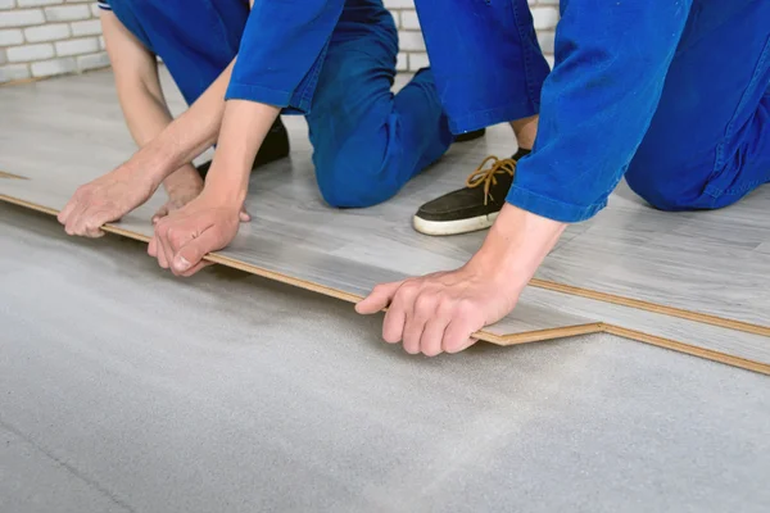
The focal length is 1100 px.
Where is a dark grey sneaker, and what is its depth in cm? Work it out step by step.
Pixel: (470, 200)
Endpoints: (421, 232), (529, 151)
Size in pixels = sqrt((529 - 421)**2 + (232 - 151)**2) = 135 px
Real size ~ 22.0 cm
Distance = focal length * real size / size in pixels = 1100 * 22.0 / 135 = 179.3 cm
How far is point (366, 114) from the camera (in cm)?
189.9
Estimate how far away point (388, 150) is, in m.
1.910
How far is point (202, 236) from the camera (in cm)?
163.9
